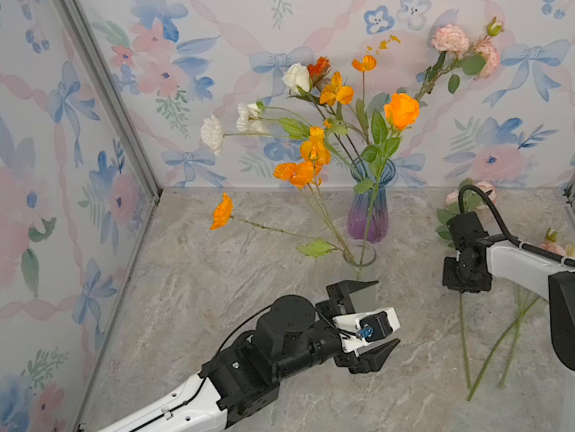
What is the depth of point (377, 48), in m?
0.963
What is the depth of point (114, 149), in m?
1.077
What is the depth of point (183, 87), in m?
1.026
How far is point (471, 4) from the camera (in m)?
0.888
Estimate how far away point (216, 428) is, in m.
0.514
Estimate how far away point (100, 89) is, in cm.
97.9
